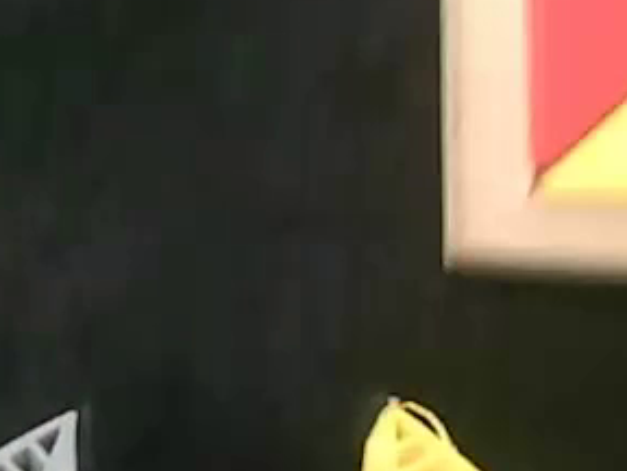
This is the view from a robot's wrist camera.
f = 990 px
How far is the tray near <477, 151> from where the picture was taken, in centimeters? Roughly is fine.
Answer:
About 16 cm.
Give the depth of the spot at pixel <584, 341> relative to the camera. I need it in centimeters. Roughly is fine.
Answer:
About 16 cm.
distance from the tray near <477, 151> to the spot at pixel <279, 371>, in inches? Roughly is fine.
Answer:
About 2 in.
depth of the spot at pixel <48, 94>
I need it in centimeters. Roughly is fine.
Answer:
About 15 cm.
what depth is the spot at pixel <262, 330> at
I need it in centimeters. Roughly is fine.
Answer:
About 15 cm.
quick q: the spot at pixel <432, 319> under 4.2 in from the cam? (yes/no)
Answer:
No.
